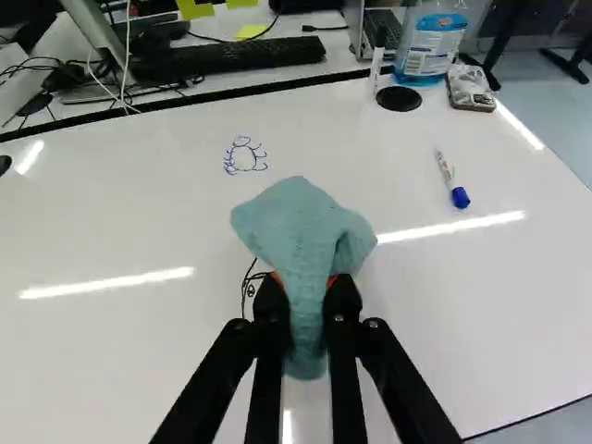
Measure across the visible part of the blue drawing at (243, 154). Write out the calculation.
True size ≈ 7.1 cm
Edge pixels: (224, 157), (264, 151)
Apparent size = sqrt((264 - 224)^2 + (157 - 151)^2) = 40 px
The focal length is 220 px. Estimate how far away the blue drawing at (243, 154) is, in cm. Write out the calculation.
Distance = focal length * true size / apparent size = 220 * 7.1 / 40 = 39.0 cm
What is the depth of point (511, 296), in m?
0.247
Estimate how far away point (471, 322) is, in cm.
23.6
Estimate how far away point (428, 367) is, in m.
0.218
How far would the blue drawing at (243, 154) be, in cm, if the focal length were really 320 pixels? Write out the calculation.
Distance = focal length * true size / apparent size = 320 * 7.1 / 40 = 56.8 cm
